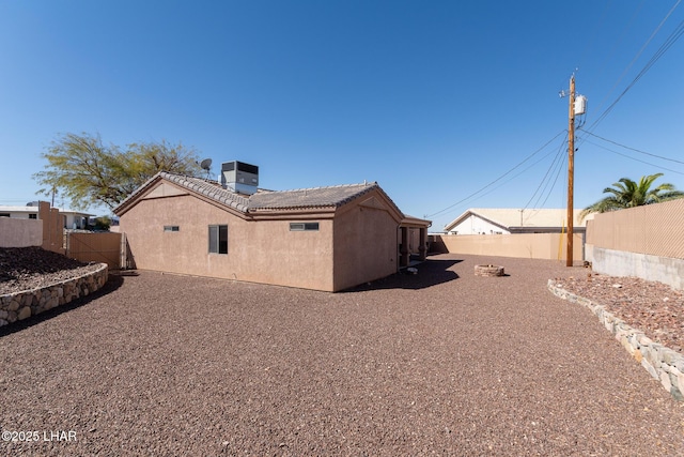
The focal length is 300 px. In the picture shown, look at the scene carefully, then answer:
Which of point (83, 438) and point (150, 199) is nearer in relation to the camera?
point (83, 438)

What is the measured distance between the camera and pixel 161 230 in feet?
47.2

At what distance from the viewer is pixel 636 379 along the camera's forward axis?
430 cm

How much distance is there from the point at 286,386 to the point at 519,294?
8.91m

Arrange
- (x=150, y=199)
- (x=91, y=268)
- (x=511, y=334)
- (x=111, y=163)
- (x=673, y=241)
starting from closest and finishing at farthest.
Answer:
(x=511, y=334)
(x=673, y=241)
(x=91, y=268)
(x=150, y=199)
(x=111, y=163)

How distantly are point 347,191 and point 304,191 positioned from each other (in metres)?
2.68

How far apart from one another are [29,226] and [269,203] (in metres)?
9.69

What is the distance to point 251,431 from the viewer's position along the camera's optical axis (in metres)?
3.19

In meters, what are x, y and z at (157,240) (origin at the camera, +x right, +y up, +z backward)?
(-8.92, -0.57, -14.58)

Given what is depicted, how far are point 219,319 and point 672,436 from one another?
24.6ft

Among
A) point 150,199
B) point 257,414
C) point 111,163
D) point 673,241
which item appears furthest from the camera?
point 111,163

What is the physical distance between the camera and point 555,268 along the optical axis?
17.1 m

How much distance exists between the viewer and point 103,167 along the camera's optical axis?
27531 millimetres

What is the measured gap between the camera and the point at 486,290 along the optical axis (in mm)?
10719

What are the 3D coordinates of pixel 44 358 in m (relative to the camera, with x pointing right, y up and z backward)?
(-4.93, -2.14, -4.99)

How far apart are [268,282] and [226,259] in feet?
7.84

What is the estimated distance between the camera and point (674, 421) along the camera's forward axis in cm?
336

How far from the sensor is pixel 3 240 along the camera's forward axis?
1095cm

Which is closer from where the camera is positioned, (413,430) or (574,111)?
(413,430)

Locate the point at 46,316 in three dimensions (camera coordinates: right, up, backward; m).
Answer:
(-7.16, -2.12, -7.30)

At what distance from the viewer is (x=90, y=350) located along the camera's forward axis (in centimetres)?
529

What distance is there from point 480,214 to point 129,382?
37027 mm
